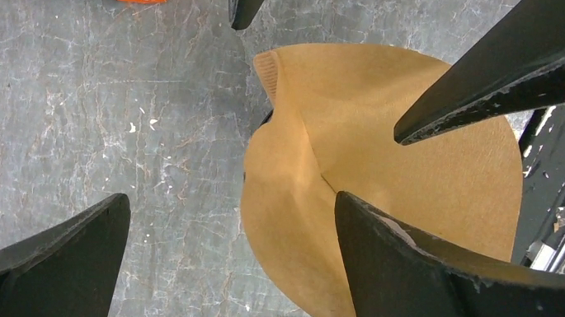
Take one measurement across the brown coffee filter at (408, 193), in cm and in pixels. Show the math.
Physical span: about 10.3 cm
Edges: (244, 180), (520, 202)
Span in the image = sqrt((520 - 244)^2 + (202 - 180)^2) = 277 px
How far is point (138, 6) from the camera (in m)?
0.378
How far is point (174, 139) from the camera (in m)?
0.379
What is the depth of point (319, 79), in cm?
15.2
